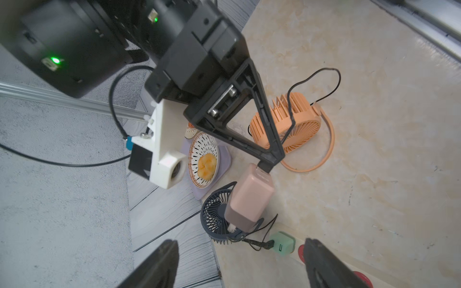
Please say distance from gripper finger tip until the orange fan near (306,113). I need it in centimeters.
24.6 cm

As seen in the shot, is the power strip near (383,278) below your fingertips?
yes

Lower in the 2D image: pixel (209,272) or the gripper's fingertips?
pixel (209,272)

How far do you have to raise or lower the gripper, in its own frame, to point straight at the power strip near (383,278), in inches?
8.0 in down

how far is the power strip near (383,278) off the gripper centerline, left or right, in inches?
9.5 in right

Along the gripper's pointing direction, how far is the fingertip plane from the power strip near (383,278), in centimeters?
8.5 cm

